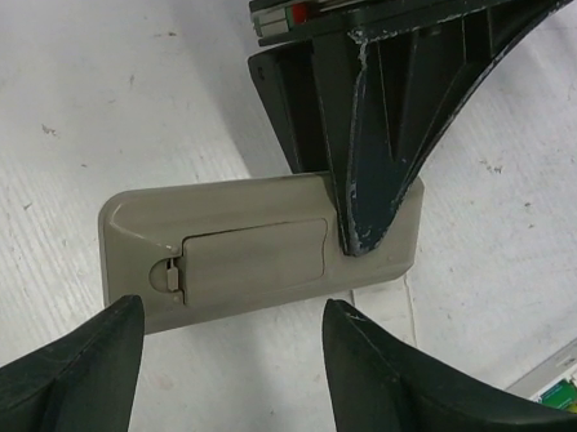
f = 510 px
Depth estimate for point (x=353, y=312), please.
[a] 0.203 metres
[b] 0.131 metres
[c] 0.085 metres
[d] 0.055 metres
b
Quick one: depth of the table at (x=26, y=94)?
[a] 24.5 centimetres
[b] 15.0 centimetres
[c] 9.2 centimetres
a
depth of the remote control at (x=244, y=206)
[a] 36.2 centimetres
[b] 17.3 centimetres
b
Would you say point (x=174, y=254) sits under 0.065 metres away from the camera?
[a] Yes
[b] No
b
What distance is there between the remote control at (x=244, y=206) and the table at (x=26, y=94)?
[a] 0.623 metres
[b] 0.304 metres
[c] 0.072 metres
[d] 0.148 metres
d
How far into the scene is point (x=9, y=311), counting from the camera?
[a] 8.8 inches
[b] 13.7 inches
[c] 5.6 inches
a
